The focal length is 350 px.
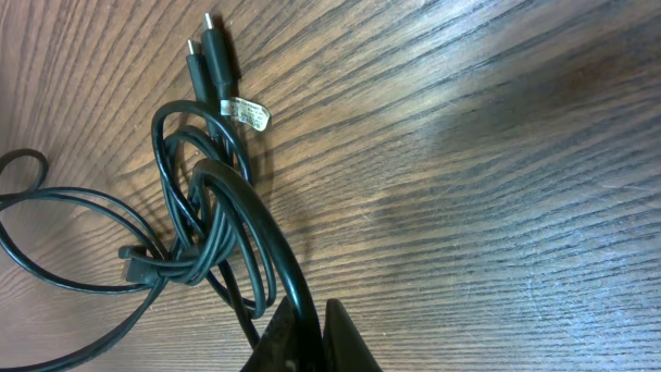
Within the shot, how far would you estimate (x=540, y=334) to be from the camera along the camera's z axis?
4.99 inches

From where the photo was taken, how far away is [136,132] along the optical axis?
19.4cm

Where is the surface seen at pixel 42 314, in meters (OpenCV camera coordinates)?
(-0.347, 0.155, 0.412)

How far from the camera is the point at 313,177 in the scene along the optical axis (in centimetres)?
14.8

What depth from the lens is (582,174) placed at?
103 millimetres

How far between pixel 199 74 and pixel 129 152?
89 millimetres

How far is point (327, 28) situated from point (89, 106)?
16.7 centimetres

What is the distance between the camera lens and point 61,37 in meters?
0.196

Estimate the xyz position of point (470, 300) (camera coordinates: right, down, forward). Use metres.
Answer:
(0.053, 0.044, 0.135)

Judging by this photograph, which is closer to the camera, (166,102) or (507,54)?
(507,54)

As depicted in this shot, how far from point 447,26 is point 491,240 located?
0.072m

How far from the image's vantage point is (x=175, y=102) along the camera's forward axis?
0.158 m

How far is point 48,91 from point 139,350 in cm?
22.5

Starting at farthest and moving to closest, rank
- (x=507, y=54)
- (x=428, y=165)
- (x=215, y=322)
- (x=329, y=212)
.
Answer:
(x=215, y=322), (x=329, y=212), (x=428, y=165), (x=507, y=54)

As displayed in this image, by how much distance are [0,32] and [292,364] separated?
29.9 cm

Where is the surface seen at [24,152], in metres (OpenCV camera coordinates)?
(-0.228, -0.025, 0.254)

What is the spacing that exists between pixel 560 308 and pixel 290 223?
0.355ft

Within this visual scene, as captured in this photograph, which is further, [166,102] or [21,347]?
[21,347]

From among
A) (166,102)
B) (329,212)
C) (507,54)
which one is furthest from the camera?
(166,102)

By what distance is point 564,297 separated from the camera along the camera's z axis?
0.388 feet

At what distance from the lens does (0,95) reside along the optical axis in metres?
0.259

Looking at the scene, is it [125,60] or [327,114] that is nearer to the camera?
[327,114]

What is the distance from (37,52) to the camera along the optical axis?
21.4 centimetres
